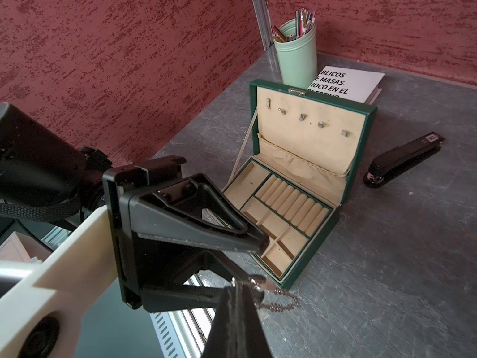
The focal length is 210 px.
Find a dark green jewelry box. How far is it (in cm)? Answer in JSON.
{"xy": [289, 188], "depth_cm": 44.0}
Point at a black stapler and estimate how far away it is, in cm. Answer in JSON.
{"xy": [392, 163], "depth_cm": 38.9}
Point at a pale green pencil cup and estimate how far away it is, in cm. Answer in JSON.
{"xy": [297, 53], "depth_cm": 54.5}
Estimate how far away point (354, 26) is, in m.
0.59
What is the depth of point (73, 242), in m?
0.11
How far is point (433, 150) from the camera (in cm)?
41.5
